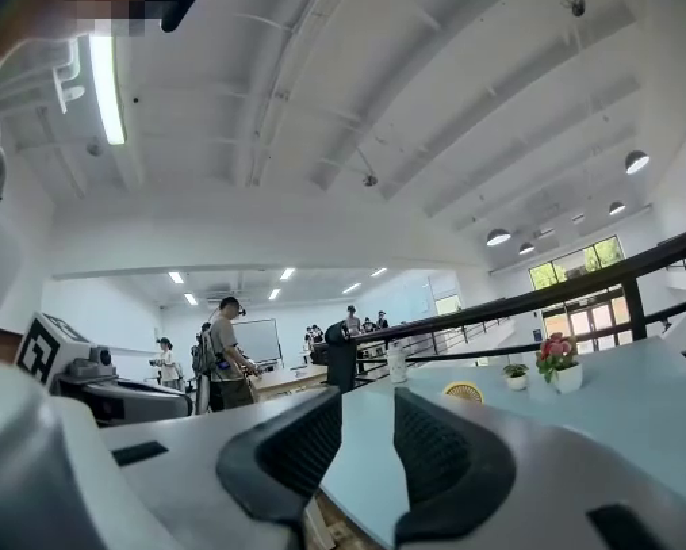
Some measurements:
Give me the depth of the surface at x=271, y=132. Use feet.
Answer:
Roughly 6.7 feet
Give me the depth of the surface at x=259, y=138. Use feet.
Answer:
Roughly 6.8 feet
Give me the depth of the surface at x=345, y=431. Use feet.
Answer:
Roughly 1.7 feet
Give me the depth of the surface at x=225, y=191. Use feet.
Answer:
Roughly 8.8 feet
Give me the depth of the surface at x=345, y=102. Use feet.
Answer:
Roughly 7.0 feet
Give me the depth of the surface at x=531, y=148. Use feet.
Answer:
Roughly 8.6 feet
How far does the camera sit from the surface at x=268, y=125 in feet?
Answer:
Roughly 6.4 feet
